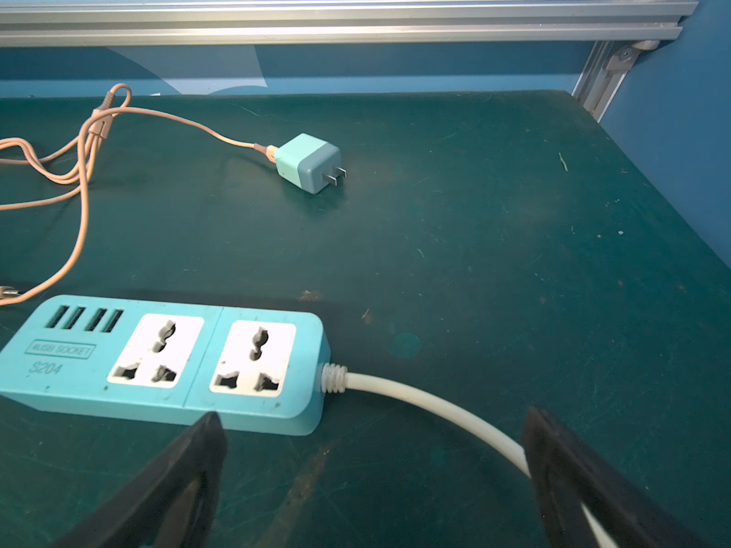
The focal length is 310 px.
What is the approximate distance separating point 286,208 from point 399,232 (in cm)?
10.0

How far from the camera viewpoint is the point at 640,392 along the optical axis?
17.8 cm

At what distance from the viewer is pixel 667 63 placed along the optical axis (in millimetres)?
292

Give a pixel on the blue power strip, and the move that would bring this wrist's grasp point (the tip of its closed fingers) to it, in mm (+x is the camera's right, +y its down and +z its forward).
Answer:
[155, 361], offset (-105, -5, 57)

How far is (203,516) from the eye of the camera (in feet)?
0.294

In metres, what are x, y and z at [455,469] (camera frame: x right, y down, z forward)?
(0.044, 0.089, 0.156)

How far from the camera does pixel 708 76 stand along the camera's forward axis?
25.9 cm

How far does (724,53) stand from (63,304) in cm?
51.2

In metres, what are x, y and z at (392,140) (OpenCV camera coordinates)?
(0.029, -0.136, 0.326)

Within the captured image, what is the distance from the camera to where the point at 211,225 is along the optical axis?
0.251 m

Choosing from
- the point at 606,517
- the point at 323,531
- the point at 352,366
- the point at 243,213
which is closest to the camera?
the point at 606,517

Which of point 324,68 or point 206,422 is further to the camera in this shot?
point 324,68

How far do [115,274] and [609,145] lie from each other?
0.471 meters

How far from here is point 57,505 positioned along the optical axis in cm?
14.8

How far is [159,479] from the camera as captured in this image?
0.233 feet

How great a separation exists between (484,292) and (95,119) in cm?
33.8

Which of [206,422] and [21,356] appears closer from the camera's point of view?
[206,422]

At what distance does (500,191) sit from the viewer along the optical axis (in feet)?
0.916
